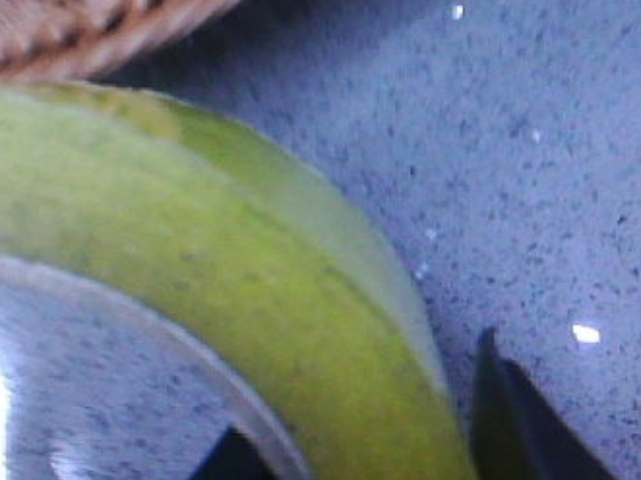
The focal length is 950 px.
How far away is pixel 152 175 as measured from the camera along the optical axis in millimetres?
84

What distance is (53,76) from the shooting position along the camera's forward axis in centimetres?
20.2

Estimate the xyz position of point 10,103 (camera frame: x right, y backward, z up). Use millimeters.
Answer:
(-28, -87, 12)

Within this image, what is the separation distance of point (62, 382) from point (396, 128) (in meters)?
0.117

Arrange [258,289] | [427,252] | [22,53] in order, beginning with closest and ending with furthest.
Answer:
[258,289], [22,53], [427,252]

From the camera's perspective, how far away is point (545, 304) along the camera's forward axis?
0.277 m

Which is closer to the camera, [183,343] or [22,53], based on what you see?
[183,343]

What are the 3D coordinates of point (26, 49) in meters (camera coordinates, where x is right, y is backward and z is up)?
(-0.062, -0.203, 0.040)

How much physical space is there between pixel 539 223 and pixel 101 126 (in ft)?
0.703

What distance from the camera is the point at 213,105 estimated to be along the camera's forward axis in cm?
27.6

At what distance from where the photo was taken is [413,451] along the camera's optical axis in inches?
3.42

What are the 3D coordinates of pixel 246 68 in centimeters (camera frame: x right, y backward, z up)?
(-2.2, -27.9, 5.0)

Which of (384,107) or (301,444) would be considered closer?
(301,444)

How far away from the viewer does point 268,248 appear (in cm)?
8.4

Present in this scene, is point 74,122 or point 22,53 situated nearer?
point 74,122

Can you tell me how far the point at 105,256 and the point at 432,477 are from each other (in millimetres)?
35

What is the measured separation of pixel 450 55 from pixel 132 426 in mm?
142

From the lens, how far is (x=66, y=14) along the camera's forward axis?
0.207 metres

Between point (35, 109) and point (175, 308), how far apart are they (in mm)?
22

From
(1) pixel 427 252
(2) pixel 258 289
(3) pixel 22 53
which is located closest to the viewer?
(2) pixel 258 289

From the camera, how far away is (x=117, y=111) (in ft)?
0.295

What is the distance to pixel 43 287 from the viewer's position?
0.086m

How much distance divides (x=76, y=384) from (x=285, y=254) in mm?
189
